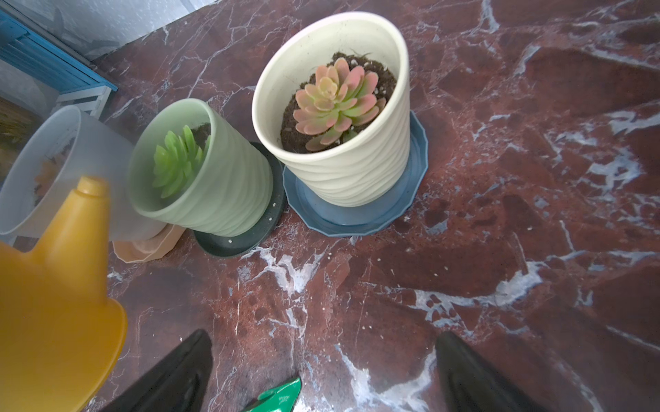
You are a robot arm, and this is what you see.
What depth does the camera see the surface at <85, 379> at?
(1) 5.2 inches (2) 2.5 inches (3) 10.9 inches (4) 1.2 inches
1
how much further back is the surface at <47, 32> compared to the surface at <565, 170>
(1) 7.8 inches (2) 4.0 inches (3) 29.1 inches (4) 15.0 inches
4
I'm checking: the surface at <257, 245> further than 5 inches from the camera?
(1) Yes (2) No
1
Need the closer of the surface at <507, 115> and the surface at <235, 243> to the camera.
(1) the surface at <235, 243> (2) the surface at <507, 115>
2
Camera distance of the surface at <249, 378>?
(1) 8.5 inches (2) 4.9 inches
1
Roughly how far is the surface at <257, 245> from the surface at <235, 243> in the actual scene?
(1) 2.4 inches (2) 1.5 inches (3) 1.0 inches
2
